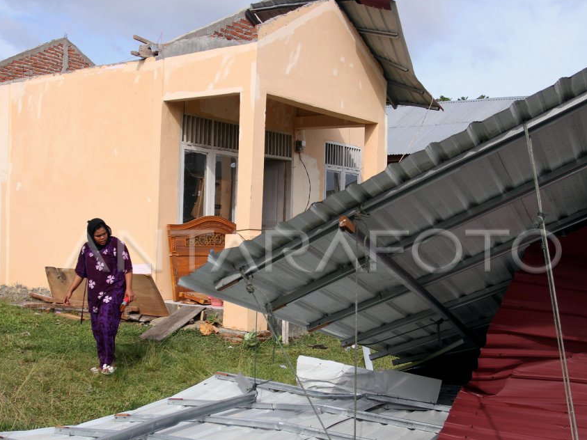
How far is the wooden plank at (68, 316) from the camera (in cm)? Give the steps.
Opposite edges: (55, 312), (79, 319)
Real size ≈ 37.5 cm
Size in pixels = √((79 − 55)² + (319 − 312)²) = 25 px
Focal length ≈ 680 px
Distance from the camera = focal length × real size / size in pixels = 680 × 37.5 / 25 = 1020.0 cm
